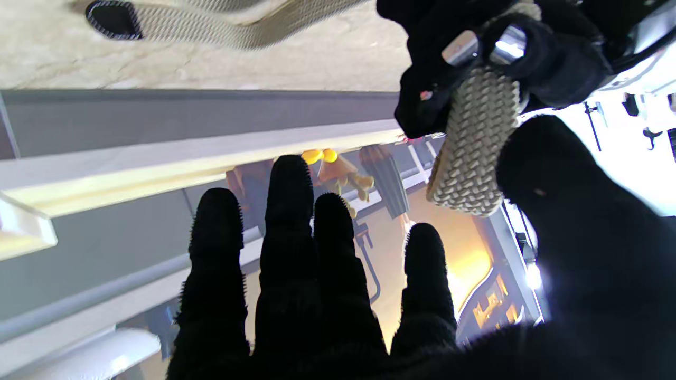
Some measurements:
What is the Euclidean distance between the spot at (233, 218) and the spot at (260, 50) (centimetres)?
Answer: 37.2
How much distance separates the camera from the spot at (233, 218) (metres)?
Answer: 0.108
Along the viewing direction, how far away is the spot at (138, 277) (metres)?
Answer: 0.334
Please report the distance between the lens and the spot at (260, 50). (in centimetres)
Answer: 40.7
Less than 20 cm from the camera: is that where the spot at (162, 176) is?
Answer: no
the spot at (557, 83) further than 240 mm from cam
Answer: no
